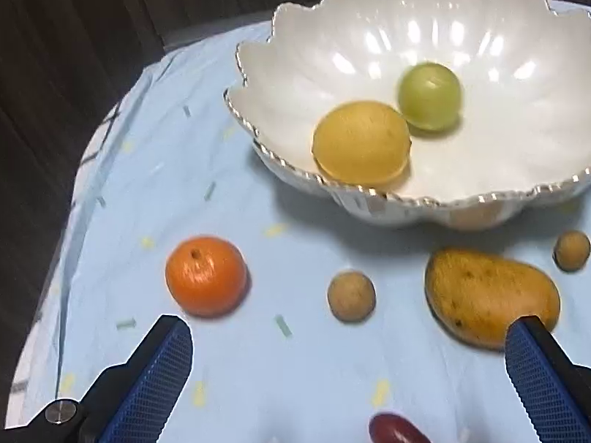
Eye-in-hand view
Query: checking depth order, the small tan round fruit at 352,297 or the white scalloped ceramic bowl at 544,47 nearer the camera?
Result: the small tan round fruit
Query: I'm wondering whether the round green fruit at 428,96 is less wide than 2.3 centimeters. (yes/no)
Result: no
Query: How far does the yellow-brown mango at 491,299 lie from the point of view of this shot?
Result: 20 centimeters
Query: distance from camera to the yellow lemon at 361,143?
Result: 26 centimeters
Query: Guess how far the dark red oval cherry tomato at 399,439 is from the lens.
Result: 18 centimeters
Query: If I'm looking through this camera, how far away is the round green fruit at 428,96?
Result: 30 centimeters
